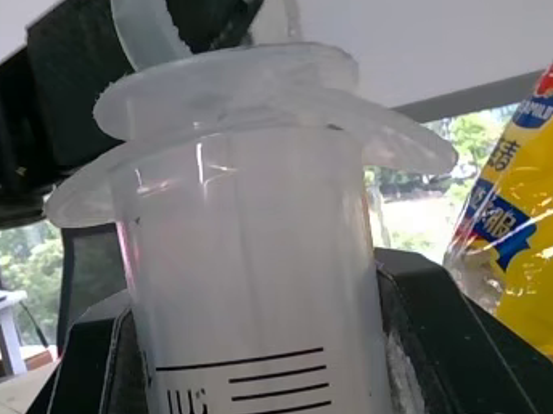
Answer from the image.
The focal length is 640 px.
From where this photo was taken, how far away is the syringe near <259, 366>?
2.9 in
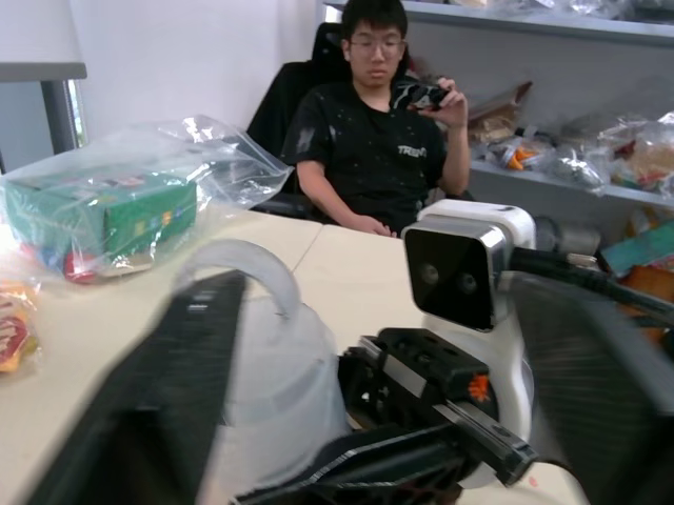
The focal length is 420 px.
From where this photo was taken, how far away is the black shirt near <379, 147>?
42.6 in
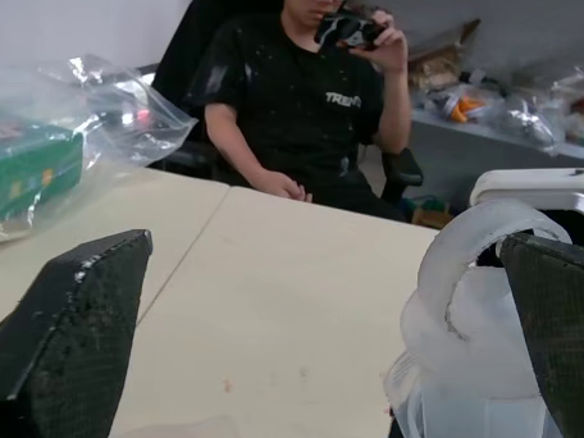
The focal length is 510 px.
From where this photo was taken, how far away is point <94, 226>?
21.3 in
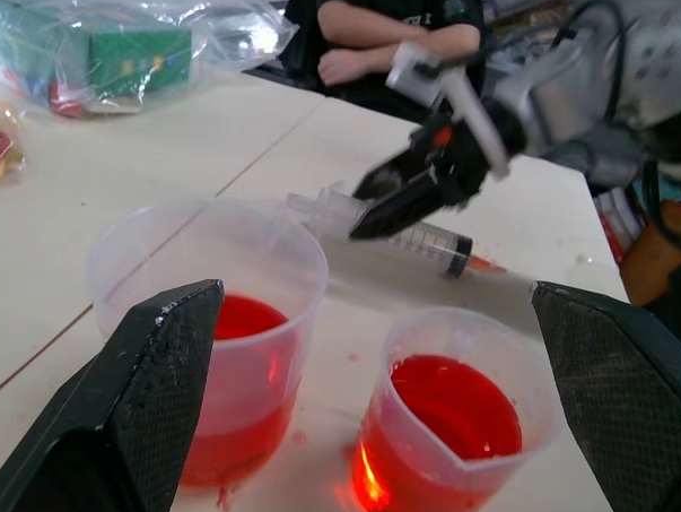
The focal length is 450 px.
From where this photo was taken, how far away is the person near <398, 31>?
39.2 in
